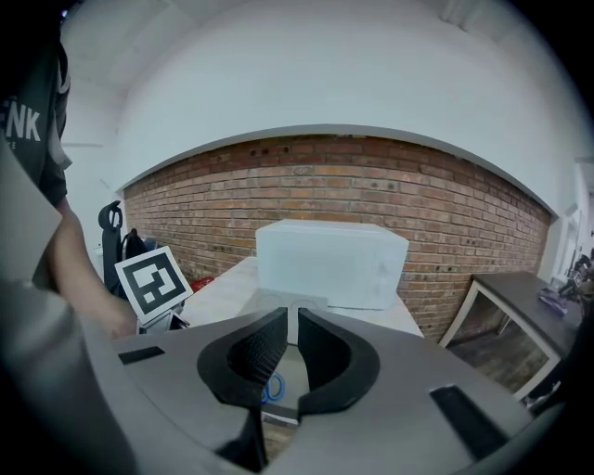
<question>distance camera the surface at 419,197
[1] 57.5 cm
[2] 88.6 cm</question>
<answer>1</answer>
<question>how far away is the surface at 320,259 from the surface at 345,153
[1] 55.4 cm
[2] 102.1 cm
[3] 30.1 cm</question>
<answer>1</answer>
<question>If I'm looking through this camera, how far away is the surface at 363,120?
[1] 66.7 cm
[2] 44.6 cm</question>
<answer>2</answer>
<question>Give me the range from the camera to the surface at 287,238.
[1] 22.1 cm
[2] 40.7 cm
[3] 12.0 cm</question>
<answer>2</answer>
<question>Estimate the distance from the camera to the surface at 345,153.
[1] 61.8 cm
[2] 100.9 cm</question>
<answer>1</answer>
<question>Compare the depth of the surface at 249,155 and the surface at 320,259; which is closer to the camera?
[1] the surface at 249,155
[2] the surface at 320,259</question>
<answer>2</answer>
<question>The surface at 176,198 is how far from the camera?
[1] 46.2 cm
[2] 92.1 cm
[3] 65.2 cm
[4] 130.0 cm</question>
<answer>2</answer>
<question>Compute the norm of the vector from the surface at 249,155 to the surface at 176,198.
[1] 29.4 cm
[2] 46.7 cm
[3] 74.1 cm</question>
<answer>3</answer>
